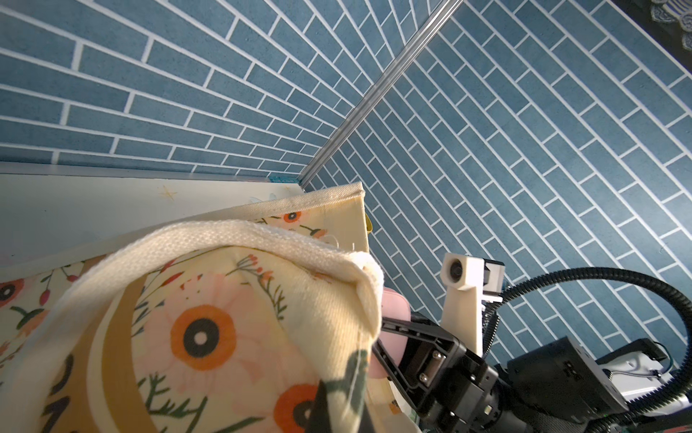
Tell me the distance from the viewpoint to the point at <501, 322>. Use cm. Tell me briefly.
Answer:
Depth: 71.0 cm.
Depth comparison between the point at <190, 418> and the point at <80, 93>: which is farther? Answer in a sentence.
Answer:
The point at <80, 93>, it's more distant.
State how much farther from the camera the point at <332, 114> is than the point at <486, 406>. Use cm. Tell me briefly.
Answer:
Estimated 52.0 cm.
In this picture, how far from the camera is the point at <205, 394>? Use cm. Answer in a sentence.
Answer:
The camera is 8.3 cm from the point at <205, 394>.
